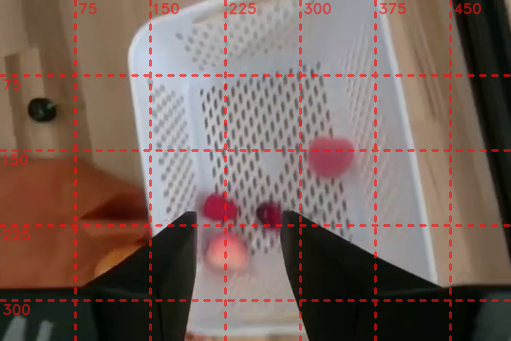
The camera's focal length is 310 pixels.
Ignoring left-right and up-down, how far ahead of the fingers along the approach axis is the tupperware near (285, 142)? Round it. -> 15 cm
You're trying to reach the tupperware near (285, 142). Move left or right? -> Right
